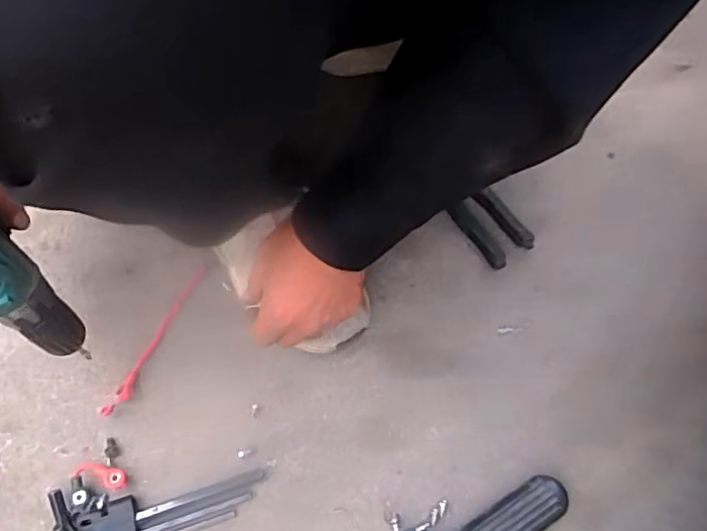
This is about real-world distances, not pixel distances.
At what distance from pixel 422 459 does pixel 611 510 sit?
0.548ft

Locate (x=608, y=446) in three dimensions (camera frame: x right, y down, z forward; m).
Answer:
(0.230, 0.166, 0.528)

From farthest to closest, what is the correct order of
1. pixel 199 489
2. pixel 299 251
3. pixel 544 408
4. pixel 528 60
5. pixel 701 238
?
pixel 701 238 → pixel 544 408 → pixel 199 489 → pixel 299 251 → pixel 528 60

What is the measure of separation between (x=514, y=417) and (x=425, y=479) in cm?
10.2

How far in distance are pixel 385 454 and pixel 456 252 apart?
0.714 ft

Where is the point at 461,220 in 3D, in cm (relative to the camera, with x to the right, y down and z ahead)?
(10.9, -4.4, 60.7)

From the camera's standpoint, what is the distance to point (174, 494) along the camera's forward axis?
1.578 ft

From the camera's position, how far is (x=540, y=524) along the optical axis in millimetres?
477

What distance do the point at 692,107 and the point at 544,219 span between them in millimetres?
243

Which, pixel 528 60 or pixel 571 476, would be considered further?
pixel 571 476

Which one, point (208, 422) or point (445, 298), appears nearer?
point (208, 422)

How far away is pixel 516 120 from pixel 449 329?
0.28 m

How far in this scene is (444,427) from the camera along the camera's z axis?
1.725 ft

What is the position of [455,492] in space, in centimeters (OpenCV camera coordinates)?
(8.9, 20.2, 50.3)

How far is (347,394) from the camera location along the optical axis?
535mm

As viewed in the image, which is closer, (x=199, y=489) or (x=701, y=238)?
(x=199, y=489)

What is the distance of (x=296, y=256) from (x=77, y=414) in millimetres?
269

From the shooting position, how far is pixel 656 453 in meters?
0.53

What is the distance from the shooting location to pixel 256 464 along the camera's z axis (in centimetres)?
50.0

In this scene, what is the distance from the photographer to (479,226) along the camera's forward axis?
603 mm

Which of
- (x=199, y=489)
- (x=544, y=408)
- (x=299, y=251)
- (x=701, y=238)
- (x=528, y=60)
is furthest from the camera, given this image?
(x=701, y=238)

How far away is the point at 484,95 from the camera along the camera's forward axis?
330 millimetres

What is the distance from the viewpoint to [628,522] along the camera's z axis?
0.50 m
